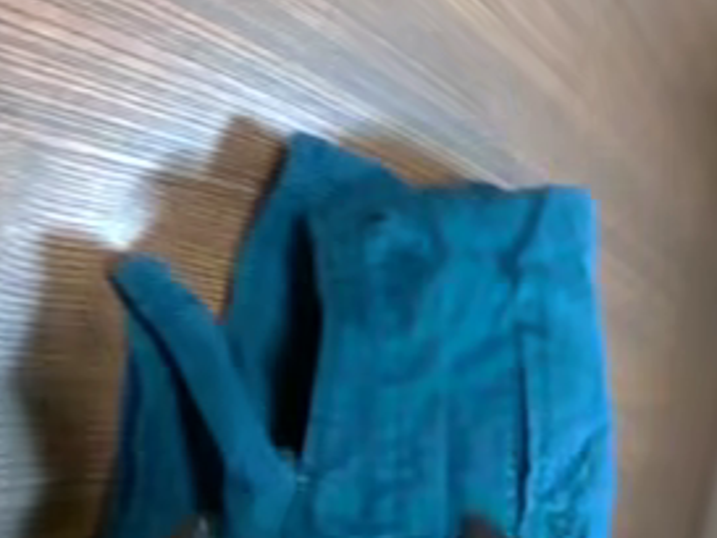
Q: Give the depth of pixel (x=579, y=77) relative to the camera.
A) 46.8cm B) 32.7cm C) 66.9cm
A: A
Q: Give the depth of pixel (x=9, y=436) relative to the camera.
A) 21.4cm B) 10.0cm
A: A
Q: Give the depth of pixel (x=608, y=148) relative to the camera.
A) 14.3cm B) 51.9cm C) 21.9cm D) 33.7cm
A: B
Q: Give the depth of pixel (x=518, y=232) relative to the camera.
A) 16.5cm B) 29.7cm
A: B
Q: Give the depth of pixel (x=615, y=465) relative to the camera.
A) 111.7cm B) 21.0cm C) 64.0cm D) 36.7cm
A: C
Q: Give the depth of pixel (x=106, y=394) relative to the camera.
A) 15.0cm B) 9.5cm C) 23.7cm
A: C
